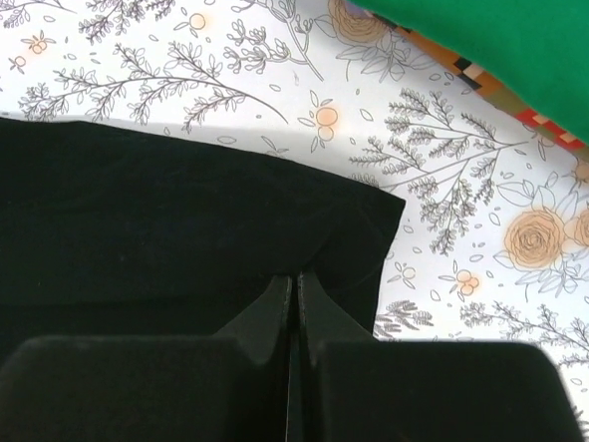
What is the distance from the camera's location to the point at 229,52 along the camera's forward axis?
0.231 m

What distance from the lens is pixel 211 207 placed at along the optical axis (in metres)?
0.230

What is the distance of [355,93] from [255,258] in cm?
11.6

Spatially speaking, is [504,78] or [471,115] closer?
[504,78]

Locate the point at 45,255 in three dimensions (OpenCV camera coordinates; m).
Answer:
(-0.149, 0.021, 0.234)

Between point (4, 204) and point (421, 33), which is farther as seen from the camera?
point (4, 204)

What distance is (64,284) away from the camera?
0.235m

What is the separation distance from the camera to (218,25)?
22.8 centimetres

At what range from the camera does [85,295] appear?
0.235 metres

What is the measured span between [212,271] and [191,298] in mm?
23

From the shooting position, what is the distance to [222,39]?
0.752 feet

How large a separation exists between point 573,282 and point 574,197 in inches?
2.27

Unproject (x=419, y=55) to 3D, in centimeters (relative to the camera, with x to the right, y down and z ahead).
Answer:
(7.5, -9.9, 23.2)

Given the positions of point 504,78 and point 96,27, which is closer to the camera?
point 504,78

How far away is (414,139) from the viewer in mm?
240

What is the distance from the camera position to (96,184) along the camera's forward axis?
0.756ft

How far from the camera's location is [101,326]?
23.8 cm

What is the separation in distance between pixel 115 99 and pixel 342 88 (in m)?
0.137

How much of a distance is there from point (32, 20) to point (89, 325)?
183mm

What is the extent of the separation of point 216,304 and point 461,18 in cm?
19.3

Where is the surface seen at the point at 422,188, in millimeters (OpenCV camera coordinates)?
(80, -21, 245)
